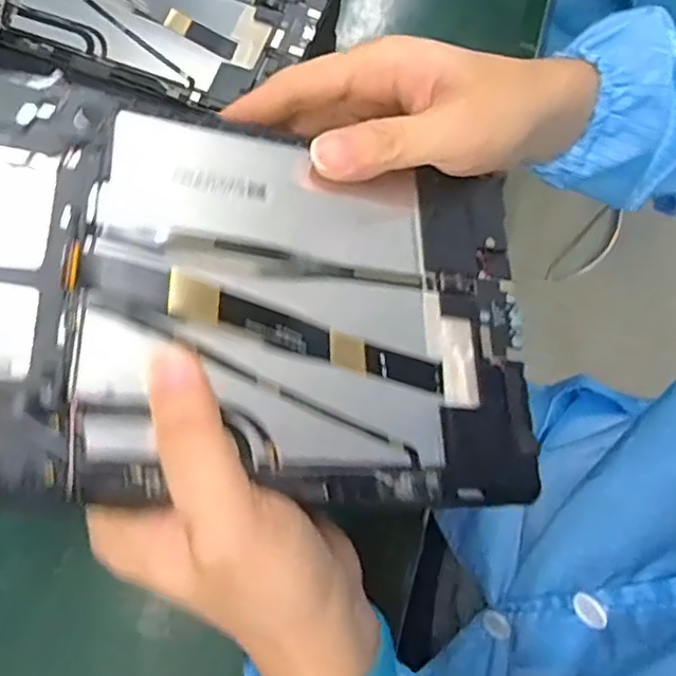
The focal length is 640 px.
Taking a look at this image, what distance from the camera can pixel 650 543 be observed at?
1.095ft

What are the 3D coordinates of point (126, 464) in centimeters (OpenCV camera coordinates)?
(-6.8, 4.0, 20.4)

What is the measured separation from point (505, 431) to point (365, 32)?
1.209ft

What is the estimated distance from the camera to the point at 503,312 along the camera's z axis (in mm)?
281

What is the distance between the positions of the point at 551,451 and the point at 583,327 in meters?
0.861

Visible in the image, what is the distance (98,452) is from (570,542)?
0.983 feet

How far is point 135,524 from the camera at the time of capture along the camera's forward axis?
0.708 ft

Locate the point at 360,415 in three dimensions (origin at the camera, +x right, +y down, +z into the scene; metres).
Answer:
(0.008, 0.029, 0.245)

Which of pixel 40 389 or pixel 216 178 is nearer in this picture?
pixel 40 389

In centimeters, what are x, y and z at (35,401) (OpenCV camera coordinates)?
(-9.4, 1.9, 19.4)

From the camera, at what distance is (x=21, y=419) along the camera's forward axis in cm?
19.0

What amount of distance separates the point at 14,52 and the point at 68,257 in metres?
0.229

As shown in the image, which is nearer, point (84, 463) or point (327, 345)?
point (84, 463)

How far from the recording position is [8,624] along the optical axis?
36.3cm

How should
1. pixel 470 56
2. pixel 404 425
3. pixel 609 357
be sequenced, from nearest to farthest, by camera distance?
pixel 404 425
pixel 470 56
pixel 609 357

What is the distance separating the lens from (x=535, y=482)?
261 mm

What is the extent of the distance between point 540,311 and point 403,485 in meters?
1.117

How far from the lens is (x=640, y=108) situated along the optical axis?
338mm

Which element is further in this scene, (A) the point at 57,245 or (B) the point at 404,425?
(B) the point at 404,425

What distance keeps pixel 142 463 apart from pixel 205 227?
0.087 m

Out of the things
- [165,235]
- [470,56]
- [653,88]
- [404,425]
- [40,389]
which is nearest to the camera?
[40,389]

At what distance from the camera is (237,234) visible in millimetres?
239

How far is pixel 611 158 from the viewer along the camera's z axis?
35.1 cm
